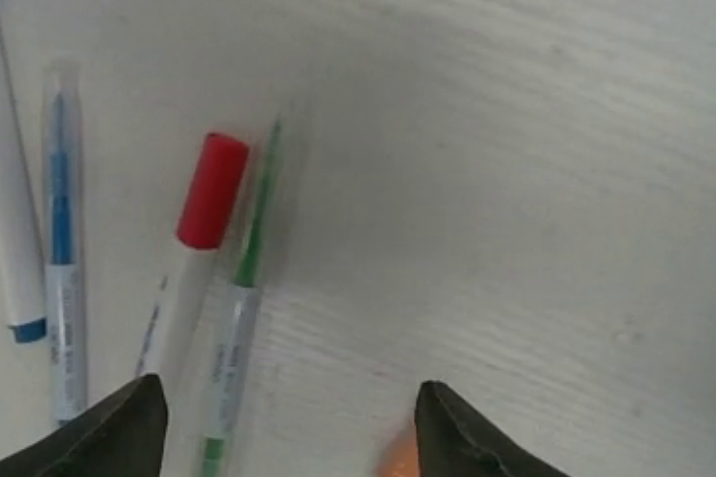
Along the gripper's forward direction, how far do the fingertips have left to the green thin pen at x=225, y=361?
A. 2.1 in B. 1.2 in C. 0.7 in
A
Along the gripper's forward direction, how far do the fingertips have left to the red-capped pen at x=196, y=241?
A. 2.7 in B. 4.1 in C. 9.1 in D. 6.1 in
A
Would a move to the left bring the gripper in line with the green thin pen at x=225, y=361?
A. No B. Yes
B
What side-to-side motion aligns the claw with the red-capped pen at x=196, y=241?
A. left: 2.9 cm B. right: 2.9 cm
A
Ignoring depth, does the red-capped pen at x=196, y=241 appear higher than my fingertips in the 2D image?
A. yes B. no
A
